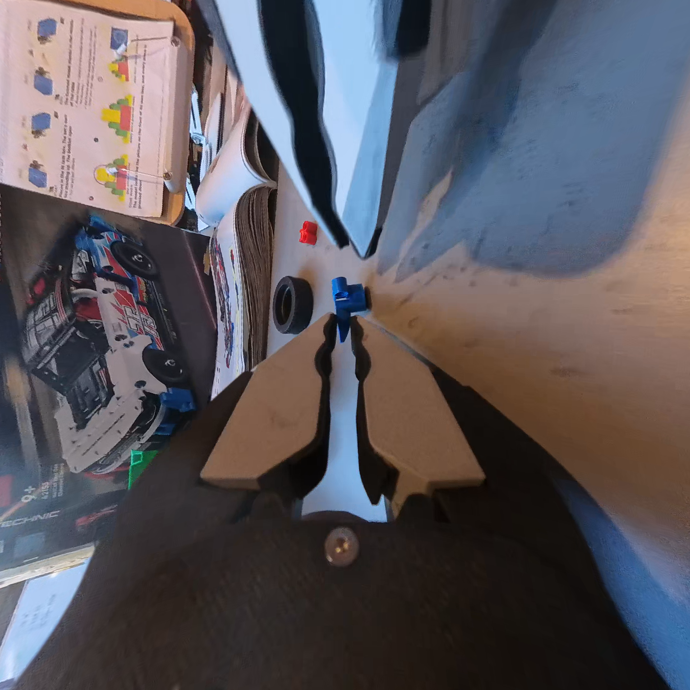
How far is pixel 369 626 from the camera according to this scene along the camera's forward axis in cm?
4.1

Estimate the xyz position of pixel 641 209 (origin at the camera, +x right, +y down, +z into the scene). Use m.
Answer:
(0.073, -0.033, 0.071)

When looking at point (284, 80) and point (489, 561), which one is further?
point (284, 80)

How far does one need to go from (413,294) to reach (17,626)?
3518 millimetres

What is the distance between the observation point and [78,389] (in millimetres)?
375

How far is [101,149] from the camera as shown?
432 mm

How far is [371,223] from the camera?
0.357 ft

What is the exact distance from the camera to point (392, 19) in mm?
60

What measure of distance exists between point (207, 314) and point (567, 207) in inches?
17.82

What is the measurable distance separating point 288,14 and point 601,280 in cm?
11.6

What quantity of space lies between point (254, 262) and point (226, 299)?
10.8cm

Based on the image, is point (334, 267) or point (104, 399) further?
point (104, 399)

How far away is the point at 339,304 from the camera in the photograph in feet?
0.484

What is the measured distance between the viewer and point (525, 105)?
94mm

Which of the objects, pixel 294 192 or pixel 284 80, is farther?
pixel 294 192

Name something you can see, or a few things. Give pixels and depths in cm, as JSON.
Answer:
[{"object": "box", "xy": [93, 354], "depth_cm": 37.7}, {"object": "manual", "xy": [254, 261], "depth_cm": 26.4}]

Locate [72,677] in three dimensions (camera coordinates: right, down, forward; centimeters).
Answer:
(-3.5, 4.3, 3.8)

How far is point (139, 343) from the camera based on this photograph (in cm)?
40.3
